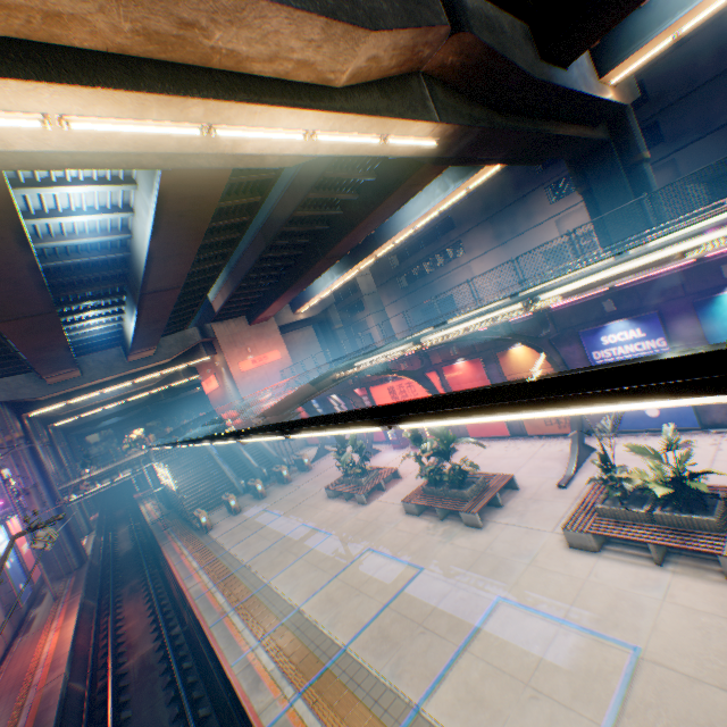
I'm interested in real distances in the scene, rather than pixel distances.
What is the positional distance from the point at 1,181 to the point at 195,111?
5.47m

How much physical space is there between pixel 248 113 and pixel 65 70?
2.92m

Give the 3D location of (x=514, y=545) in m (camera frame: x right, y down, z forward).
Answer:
(4.51, 5.46, 10.89)

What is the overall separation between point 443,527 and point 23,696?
662 inches

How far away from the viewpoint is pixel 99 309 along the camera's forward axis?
837 inches

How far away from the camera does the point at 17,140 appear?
590 cm

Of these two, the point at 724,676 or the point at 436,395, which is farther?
the point at 724,676

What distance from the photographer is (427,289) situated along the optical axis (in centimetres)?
4638

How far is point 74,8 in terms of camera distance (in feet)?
16.5

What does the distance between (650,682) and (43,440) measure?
1961 inches

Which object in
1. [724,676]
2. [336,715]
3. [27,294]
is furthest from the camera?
[27,294]

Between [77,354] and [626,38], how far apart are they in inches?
1495

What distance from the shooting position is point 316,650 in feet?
32.8

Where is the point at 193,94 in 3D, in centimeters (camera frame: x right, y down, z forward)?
(-302, -478, 646)

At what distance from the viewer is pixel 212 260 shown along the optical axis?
2209 cm

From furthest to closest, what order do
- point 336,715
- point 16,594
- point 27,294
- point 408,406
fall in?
point 16,594
point 27,294
point 336,715
point 408,406

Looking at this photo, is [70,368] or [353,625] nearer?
[353,625]

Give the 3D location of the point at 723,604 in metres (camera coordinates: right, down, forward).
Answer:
(6.90, 4.64, 6.98)

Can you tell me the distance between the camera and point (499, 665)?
24.8ft

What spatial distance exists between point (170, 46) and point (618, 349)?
15625 millimetres

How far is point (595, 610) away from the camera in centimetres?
789

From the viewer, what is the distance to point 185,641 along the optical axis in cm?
1509

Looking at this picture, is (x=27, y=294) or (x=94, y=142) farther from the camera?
(x=27, y=294)
